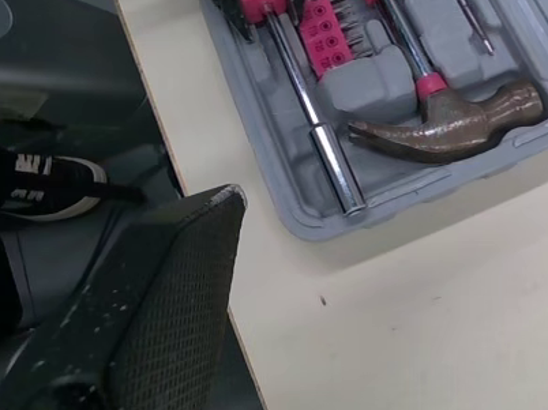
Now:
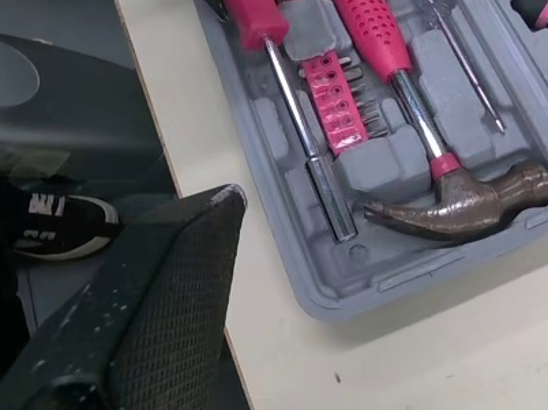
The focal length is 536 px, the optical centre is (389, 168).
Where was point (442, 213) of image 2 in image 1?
[428, 133]
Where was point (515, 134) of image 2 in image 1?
[504, 54]
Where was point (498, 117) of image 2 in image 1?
[486, 38]
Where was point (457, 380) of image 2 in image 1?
[444, 301]
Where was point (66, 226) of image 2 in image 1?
[54, 186]
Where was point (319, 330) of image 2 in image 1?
[304, 253]
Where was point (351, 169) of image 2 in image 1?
[334, 90]
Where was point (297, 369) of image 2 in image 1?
[282, 292]
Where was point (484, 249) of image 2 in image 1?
[471, 168]
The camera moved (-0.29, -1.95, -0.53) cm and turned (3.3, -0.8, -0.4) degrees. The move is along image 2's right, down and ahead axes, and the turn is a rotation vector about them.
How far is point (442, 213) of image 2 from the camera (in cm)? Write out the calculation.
Match in image 1: (428, 133)
Lens distortion: small
With the camera's turn undone = (428, 133) rotated by (-3.3, 0.8, 0.4) degrees = (436, 164)
Parallax in y = 164 - 213 = -49 px
Pixels from centre = 164 - 168 = -4 px
Depth = (focal length × move down - pixels from centre × move ahead) / parallax = (536 × (-1.95) - (-4) × (-0.53)) / (-49) = (-1045.2 - 2.12) / (-49) = -1047.32 / (-49) = 21.4 cm
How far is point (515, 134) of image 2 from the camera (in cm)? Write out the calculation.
Match in image 1: (504, 54)
Lens distortion: small
With the camera's turn undone = (504, 54) rotated by (-3.3, 0.8, 0.4) degrees = (511, 86)
Parallax in y = 86 - 134 = -48 px
Pixels from centre = 86 - 168 = -82 px
Depth = (focal length × move down - pixels from centre × move ahead) / parallax = (536 × (-1.95) - (-82) × (-0.53)) / (-48) = (-1045.2 - 43.46) / (-48) = -1088.66 / (-48) = 22.7 cm
